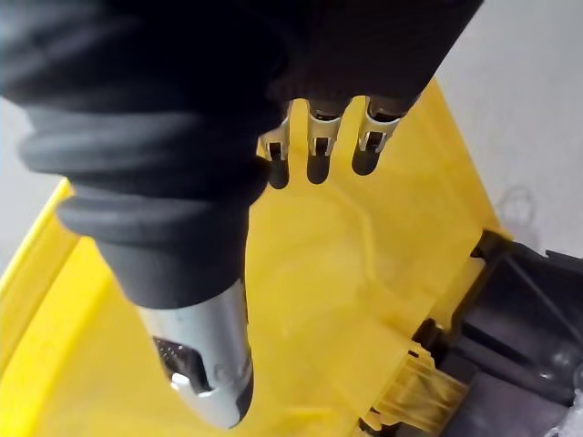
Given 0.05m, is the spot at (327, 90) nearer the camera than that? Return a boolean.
false

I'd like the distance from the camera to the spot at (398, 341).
0.263m

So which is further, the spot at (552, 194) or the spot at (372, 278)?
the spot at (552, 194)

